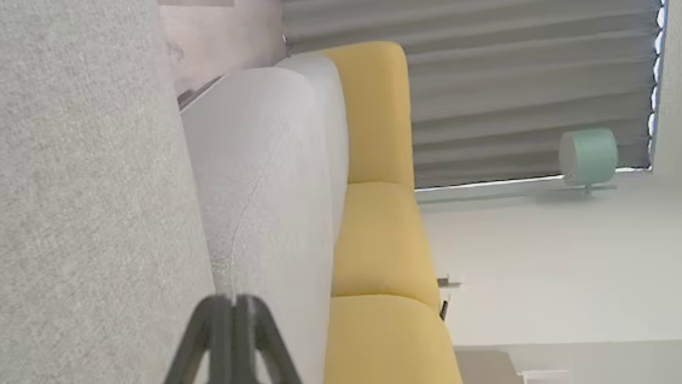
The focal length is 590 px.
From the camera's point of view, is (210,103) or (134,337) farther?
(210,103)

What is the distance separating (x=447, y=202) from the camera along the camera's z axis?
3.580 meters

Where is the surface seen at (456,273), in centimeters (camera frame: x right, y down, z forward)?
(48.0, 34.9, 260.2)

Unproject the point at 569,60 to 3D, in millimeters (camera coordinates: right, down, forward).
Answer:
(1253, -720, 3694)

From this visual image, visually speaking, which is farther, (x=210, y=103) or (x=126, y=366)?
(x=210, y=103)

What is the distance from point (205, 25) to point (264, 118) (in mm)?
904

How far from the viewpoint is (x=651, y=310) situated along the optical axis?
2.200 meters

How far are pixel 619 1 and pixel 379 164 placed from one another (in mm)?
1726

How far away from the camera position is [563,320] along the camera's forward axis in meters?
2.160

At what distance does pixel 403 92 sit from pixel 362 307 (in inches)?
58.81

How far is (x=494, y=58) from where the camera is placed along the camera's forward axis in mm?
3685

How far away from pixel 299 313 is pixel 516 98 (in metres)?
3.135

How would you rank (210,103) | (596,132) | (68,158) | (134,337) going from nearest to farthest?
(68,158)
(134,337)
(210,103)
(596,132)

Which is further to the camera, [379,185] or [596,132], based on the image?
[596,132]

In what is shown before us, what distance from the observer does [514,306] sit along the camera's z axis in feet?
7.507

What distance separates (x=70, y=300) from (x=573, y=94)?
3.856 metres

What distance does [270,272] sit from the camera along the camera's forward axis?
0.724 metres

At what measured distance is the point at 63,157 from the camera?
0.703ft

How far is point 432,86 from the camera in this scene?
373.1 cm

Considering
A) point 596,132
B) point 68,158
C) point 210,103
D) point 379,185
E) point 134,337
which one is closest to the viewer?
point 68,158

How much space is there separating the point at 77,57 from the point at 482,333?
6.657ft

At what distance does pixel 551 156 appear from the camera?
384.5cm

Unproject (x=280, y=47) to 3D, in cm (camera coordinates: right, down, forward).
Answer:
(-34.1, -79.1, 335.8)
